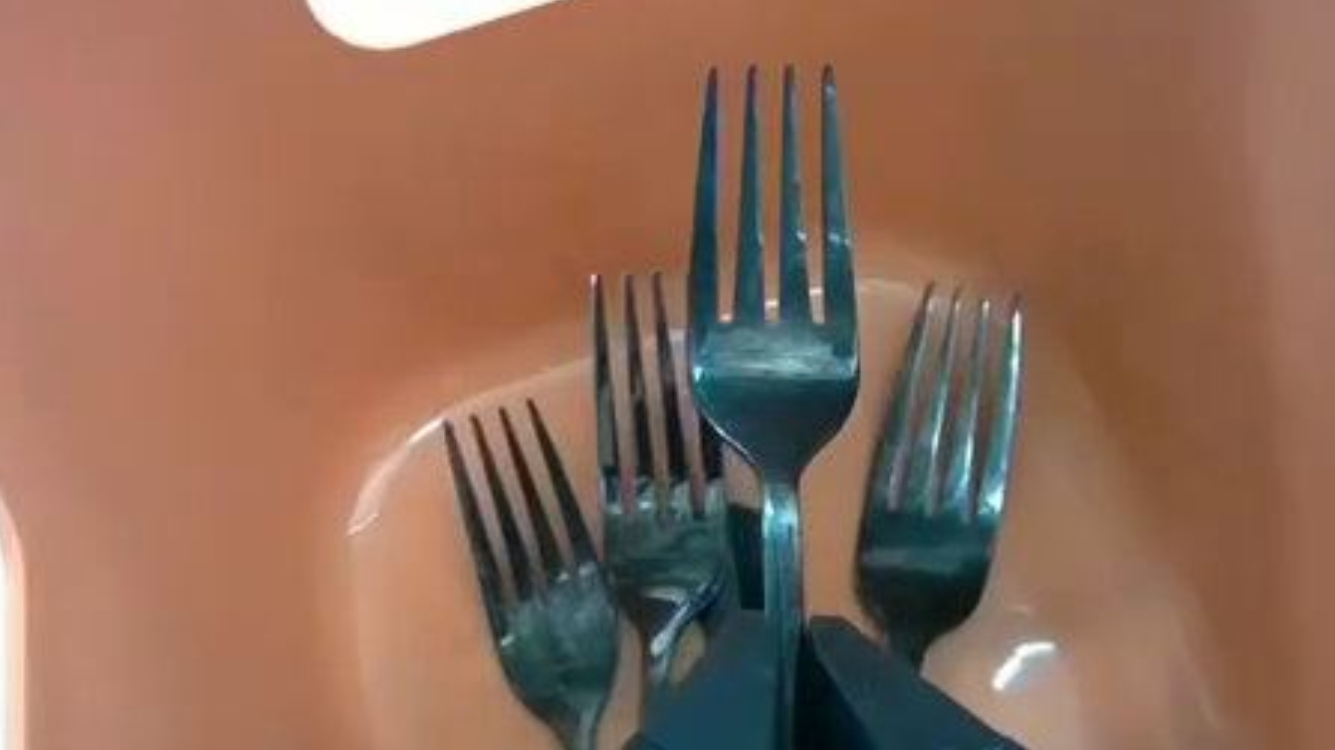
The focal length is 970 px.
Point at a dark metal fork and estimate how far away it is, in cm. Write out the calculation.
Position in the image: (664, 524)
Edges: (600, 499), (722, 489)
Apparent span = √((722 - 600)² + (499 - 489)²) = 122 px
True span ≈ 2.4 cm
Depth = focal length × true span / apparent span = 970 × 2.4 / 122 = 19.1 cm
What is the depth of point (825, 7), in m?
0.15
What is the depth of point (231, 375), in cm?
16.3
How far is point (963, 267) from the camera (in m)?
0.20
